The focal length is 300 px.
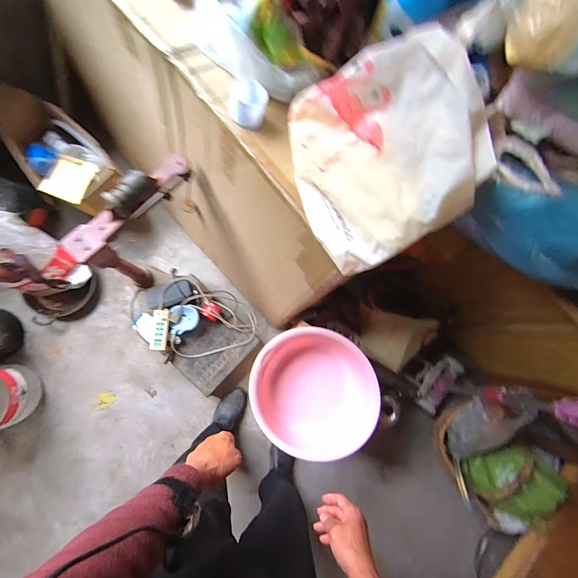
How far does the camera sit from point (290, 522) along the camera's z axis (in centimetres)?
63.8

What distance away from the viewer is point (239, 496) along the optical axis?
117.3 cm

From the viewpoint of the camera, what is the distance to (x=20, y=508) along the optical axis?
1082 mm

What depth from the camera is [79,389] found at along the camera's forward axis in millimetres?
1163

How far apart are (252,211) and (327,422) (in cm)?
68.2

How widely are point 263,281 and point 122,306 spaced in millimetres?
645

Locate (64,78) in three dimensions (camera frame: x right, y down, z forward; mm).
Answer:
(-860, -805, 1136)

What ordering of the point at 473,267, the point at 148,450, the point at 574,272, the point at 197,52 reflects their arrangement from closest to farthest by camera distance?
the point at 574,272 → the point at 197,52 → the point at 473,267 → the point at 148,450

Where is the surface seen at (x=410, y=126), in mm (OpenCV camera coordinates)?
(200, -266, 491)

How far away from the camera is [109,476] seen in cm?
112.1

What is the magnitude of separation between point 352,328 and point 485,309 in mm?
466

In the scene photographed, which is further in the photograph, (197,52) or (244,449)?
(244,449)

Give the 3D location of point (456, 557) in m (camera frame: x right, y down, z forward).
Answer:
(0.677, 1.086, 1.185)

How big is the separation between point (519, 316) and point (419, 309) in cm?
36.7

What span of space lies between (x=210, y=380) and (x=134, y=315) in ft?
1.335

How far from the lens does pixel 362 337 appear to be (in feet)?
4.011

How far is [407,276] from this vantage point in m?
1.155

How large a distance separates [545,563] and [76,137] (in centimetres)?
221.6

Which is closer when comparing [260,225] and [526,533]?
[260,225]

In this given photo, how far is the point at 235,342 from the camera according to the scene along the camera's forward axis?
116.7 centimetres

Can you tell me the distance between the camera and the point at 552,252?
55.7cm

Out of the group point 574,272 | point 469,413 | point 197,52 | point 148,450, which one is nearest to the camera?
point 574,272

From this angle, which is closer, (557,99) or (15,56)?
(557,99)
